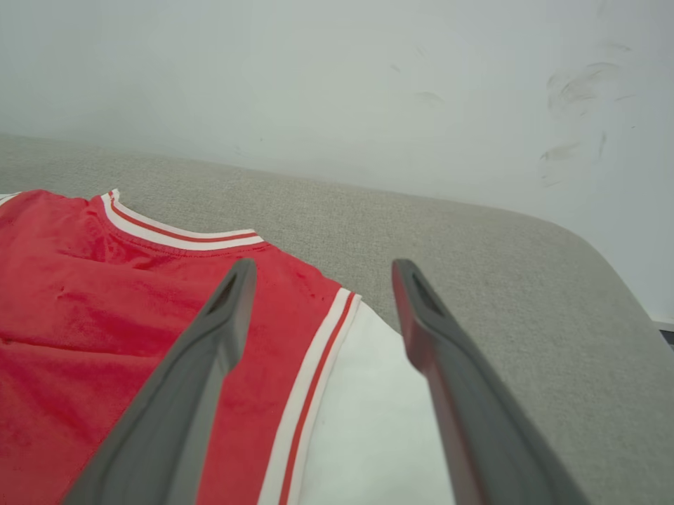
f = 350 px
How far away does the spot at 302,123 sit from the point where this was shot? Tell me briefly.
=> About 50.6 cm from the camera.
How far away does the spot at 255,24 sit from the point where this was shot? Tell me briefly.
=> About 42.8 cm from the camera.
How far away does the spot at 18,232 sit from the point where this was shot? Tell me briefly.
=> About 23.2 cm from the camera.
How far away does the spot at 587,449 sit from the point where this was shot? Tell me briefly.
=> About 20.1 cm from the camera.
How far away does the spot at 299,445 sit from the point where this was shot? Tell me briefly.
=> About 17.4 cm from the camera.
